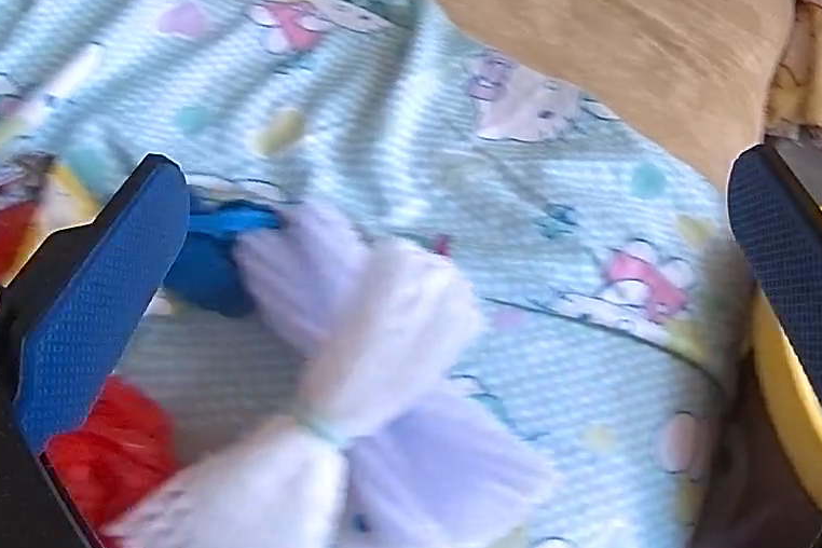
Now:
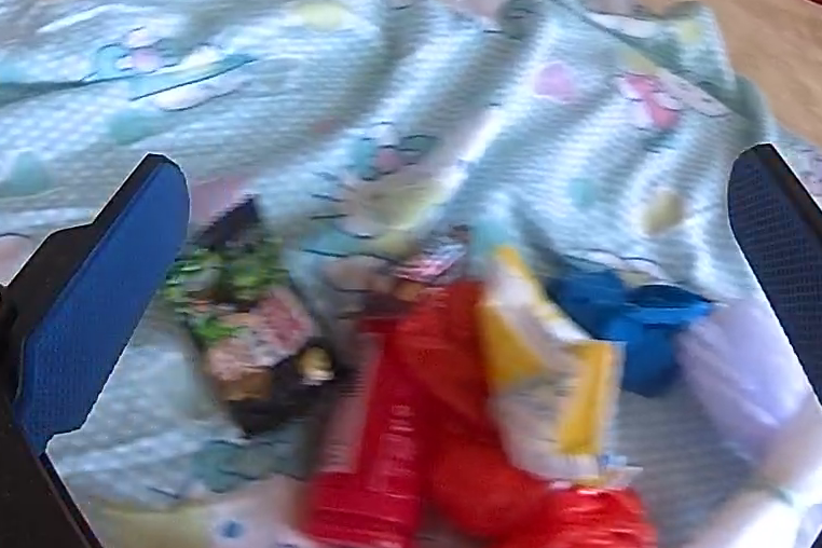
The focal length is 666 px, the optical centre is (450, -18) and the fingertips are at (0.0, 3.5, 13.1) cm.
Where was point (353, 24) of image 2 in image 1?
out of view
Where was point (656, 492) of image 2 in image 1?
[206, 412]
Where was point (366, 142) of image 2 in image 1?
out of view
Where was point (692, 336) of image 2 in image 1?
[243, 248]
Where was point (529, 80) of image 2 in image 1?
[149, 19]
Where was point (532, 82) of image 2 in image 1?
[155, 21]
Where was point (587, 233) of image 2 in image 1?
[192, 158]
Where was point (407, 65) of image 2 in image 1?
[27, 20]
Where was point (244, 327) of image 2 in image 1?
out of view
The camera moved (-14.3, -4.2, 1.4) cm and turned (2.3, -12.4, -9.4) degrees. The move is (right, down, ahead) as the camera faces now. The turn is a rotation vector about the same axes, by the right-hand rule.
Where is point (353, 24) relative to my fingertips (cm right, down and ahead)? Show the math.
Same point in image 1: out of view, so can't triangulate
Depth ~ 36.2 cm
Right of the camera = (x - centre x) * depth / focal length = (353 - 450) * 36.2 / 666 = -5.3 cm
Down from the camera = (y - centre y) * depth / focal length = (24 - (-18)) * 36.2 / 666 = 2.3 cm
From the fingertips = (right, down, depth) - fingertips = (-5.3, 2.3, 36.2) - (0.0, 3.5, 13.1) = (-5.3, -1.2, 23.1) cm
If I closed now, would that point be between the fingertips? no
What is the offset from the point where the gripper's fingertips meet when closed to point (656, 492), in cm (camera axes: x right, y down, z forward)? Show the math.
Same point in image 1: (206, 412)
Lens distortion: too large to triangulate
Depth ~ 19.0 cm
Right of the camera ~ 7.9 cm
Down from the camera ~ 19.6 cm
From the fingertips = (right, down, depth) - fingertips = (7.9, 19.6, 19.0) - (0.0, 3.5, 13.1) = (7.9, 16.1, 5.9) cm
If I closed now, would that point be between the fingertips? no
